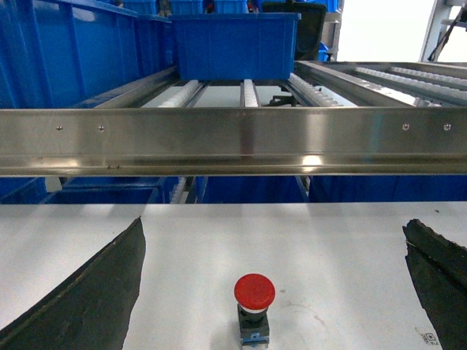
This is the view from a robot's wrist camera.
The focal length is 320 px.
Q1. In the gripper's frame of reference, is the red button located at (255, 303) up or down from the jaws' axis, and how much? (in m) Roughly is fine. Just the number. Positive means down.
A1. 0.18

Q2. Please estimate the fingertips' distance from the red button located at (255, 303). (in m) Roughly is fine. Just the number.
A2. 0.21

